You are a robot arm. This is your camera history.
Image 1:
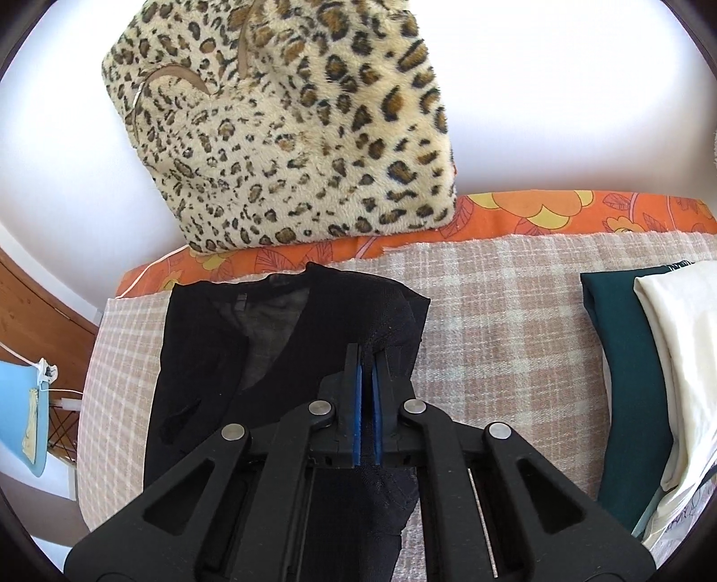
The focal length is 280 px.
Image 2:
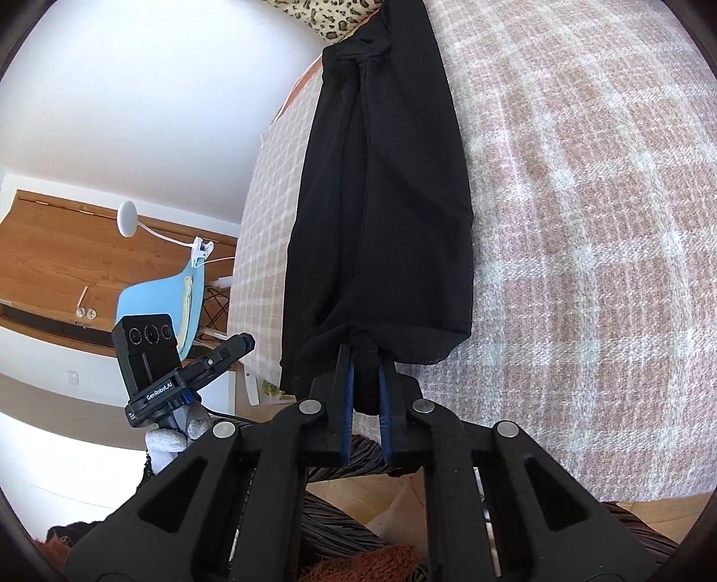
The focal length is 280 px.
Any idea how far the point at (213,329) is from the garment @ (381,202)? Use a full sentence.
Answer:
The direct distance between the point at (213,329) and the garment @ (381,202) works out to 96.7 centimetres.
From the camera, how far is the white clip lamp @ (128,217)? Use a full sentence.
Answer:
In this image, the depth of the white clip lamp @ (128,217) is roughly 53.7 centimetres.
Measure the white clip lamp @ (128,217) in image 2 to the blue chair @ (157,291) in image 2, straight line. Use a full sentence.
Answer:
The distance separating the white clip lamp @ (128,217) in image 2 and the blue chair @ (157,291) in image 2 is roughly 59.0 centimetres.
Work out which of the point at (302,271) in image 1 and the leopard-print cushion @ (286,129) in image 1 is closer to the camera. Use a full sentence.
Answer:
Depth-wise, of the point at (302,271) in image 1 and the leopard-print cushion @ (286,129) in image 1, the nearer is the leopard-print cushion @ (286,129) in image 1.
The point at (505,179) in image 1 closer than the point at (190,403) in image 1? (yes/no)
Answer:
no
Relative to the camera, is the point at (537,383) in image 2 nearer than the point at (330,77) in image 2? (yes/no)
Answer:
yes
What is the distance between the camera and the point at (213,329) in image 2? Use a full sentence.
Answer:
The distance from the camera to the point at (213,329) in image 2 comes out to 93.5 centimetres.
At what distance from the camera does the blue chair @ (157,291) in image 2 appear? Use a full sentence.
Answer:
Measured from the camera, the blue chair @ (157,291) in image 2 is 100.7 centimetres away.
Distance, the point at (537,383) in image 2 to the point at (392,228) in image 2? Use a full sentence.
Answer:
A straight line from the point at (537,383) in image 2 to the point at (392,228) in image 2 would be 12.1 centimetres long.
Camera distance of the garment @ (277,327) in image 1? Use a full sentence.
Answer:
In camera coordinates, the garment @ (277,327) in image 1 has a depth of 24.3 centimetres.
